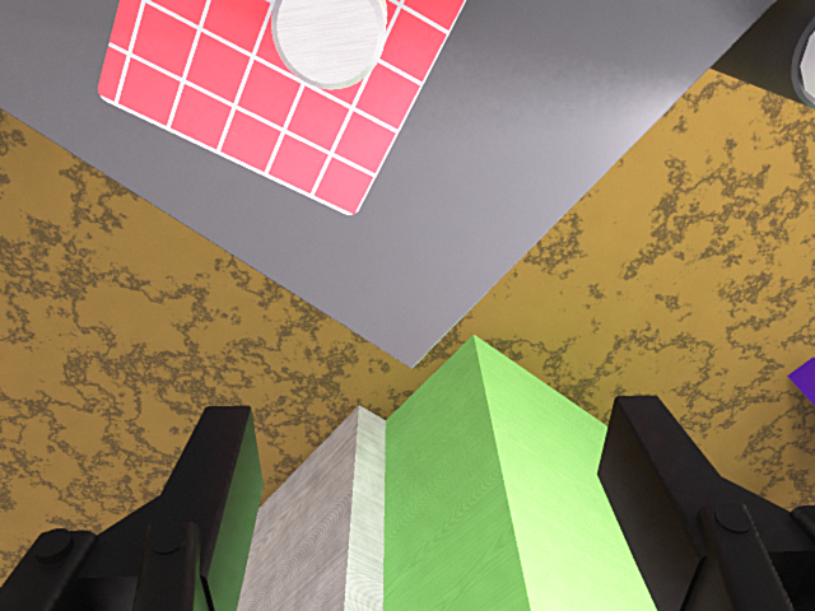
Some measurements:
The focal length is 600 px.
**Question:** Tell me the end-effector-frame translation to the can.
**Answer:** Left: 3.6 cm, up: 3.8 cm, forward: 29.4 cm.

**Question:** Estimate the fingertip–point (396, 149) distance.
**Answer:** ~42.1 cm.

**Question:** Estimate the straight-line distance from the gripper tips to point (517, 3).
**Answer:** ~42.7 cm.

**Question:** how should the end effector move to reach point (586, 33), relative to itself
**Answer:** Right: 15.3 cm, up: 2.8 cm, forward: 41.1 cm.

